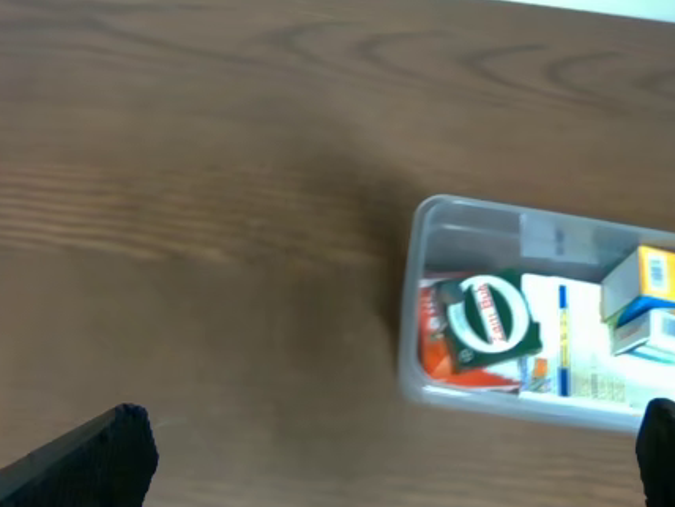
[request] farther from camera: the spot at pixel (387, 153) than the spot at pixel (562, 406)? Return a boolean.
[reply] true
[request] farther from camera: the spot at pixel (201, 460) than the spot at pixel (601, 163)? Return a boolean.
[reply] false
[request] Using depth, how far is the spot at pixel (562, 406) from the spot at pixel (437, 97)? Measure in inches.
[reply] 12.3
